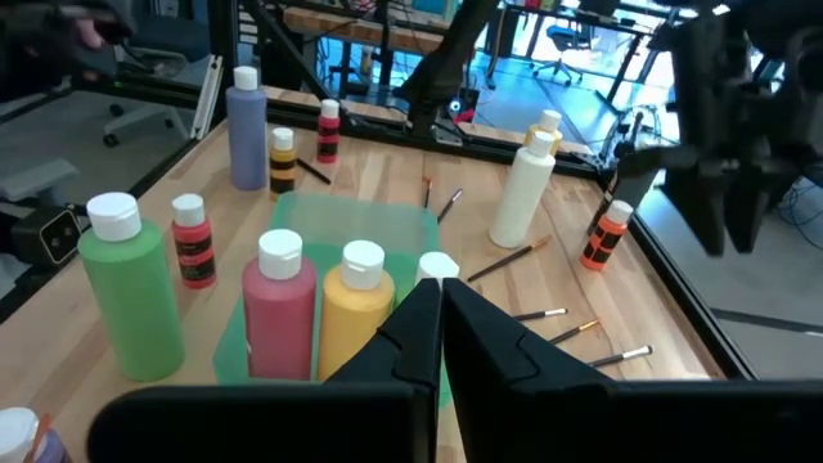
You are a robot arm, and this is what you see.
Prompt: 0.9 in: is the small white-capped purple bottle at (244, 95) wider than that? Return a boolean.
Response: True

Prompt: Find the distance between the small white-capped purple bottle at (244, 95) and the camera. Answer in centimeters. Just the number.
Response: 52.1

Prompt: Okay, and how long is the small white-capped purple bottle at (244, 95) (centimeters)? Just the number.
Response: 16.6

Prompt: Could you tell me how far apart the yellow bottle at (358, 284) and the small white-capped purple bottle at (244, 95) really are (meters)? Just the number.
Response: 0.363

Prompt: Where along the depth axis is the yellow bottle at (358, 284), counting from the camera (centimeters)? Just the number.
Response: 27.4

